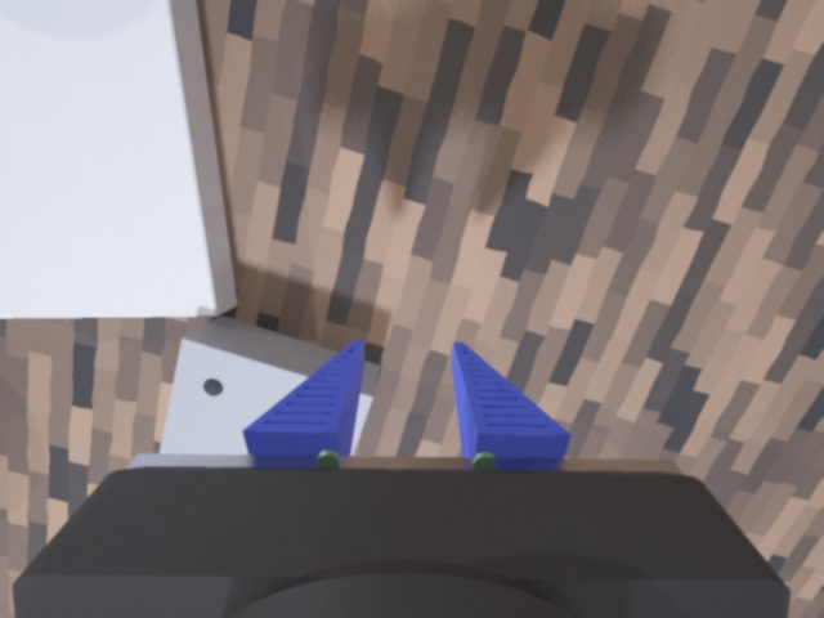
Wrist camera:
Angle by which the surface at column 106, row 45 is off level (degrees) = 0
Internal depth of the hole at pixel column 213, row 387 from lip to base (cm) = 0.9
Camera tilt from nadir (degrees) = 15
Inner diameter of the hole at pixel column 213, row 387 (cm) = 0.9
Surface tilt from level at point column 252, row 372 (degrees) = 0
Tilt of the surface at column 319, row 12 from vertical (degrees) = 90
